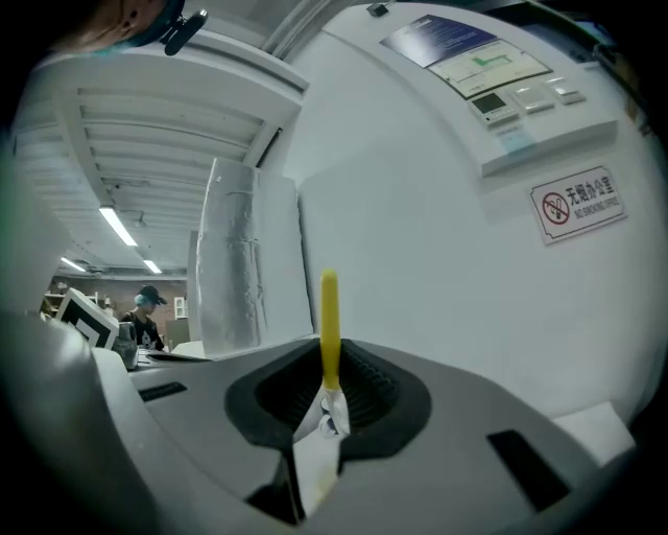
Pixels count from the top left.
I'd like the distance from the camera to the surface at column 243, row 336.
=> 15.3 inches
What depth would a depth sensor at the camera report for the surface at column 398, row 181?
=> 15.0 inches
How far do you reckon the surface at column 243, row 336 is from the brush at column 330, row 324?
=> 16.6 inches
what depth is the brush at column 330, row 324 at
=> 3.9 inches
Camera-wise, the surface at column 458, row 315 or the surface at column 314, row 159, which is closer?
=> the surface at column 458, row 315
